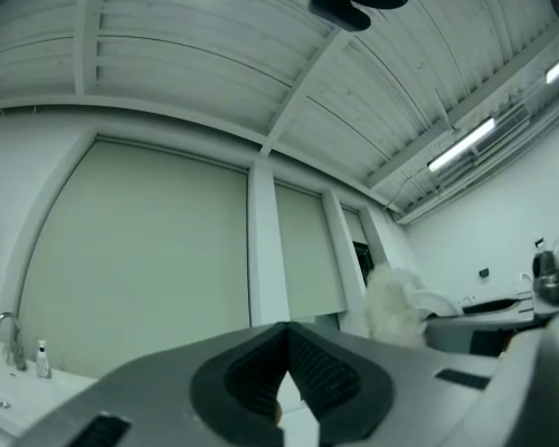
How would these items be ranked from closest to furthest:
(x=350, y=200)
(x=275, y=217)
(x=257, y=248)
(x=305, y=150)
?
(x=257, y=248) < (x=275, y=217) < (x=305, y=150) < (x=350, y=200)

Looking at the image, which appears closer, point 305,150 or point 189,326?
point 189,326

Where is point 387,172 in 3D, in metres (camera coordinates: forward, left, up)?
(2.184, -1.574, 0.784)

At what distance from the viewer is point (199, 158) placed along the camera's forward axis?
1.524m

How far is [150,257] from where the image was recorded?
0.925 meters

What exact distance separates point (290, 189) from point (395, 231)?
2266 millimetres

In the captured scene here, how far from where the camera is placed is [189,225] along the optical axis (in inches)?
46.45

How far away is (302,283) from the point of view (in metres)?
1.401

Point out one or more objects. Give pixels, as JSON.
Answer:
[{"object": "duster", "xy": [390, 302]}]

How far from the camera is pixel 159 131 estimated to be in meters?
1.233

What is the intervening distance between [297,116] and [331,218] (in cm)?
122.1

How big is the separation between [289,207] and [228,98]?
123.7 centimetres

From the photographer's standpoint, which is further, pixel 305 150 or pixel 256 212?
pixel 305 150

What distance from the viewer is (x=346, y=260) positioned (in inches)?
66.30

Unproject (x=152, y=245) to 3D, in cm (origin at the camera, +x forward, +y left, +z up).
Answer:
(97.1, 84.0, -12.8)

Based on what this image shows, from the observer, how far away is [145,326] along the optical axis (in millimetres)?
709

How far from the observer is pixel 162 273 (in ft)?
3.018

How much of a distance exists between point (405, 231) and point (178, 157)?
4166 mm
